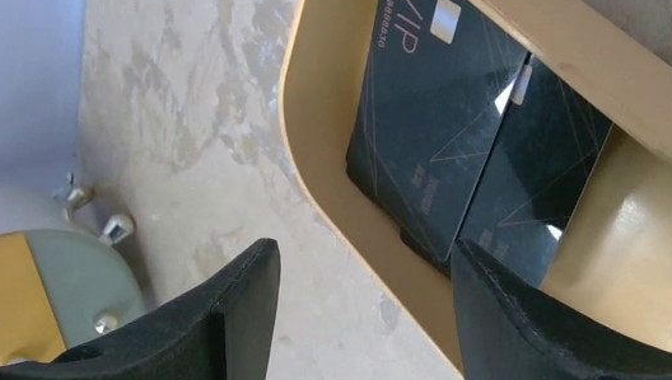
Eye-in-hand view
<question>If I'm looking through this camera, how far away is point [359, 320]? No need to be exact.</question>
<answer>approximately 29 centimeters</answer>
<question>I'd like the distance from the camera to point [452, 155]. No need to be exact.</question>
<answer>approximately 17 centimeters</answer>
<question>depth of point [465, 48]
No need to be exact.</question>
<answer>approximately 15 centimeters</answer>
